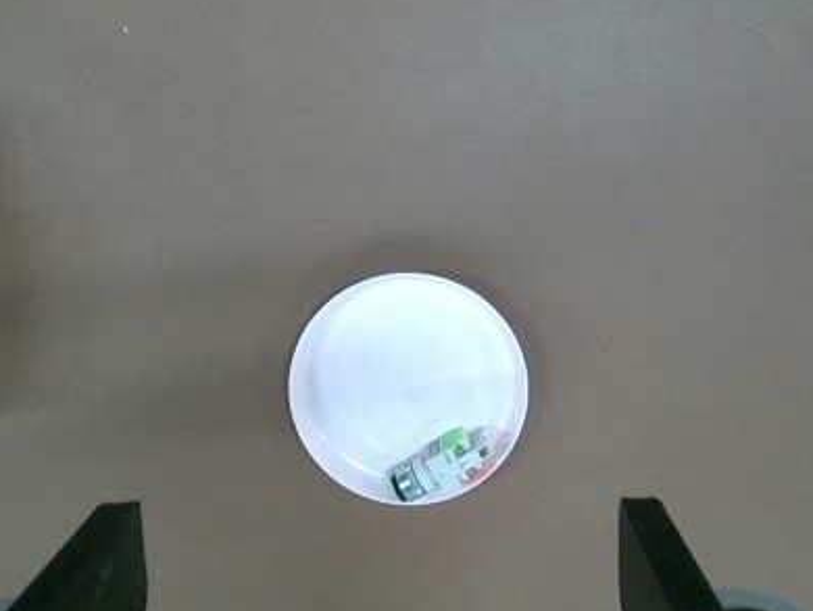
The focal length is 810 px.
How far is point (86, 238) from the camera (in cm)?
63.0
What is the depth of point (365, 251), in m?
0.627
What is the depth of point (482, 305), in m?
0.616
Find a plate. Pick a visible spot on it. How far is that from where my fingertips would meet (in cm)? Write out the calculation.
Where the fingertips would meet: pixel (380, 516), depth: about 16.4 cm
Plate: pixel (409, 359), depth: about 63.1 cm
Ahead = object depth - fingertip depth = 63.1 - 16.4 = 46.7 cm
Right of the fingertips: about -0.8 cm
Down from the fingertips: about 4.8 cm
Straight-line distance = sqrt(ahead^2 + right^2 + down^2) = sqrt(46.7^2 + (-0.8)^2 + 4.8^2) = 47.0 cm
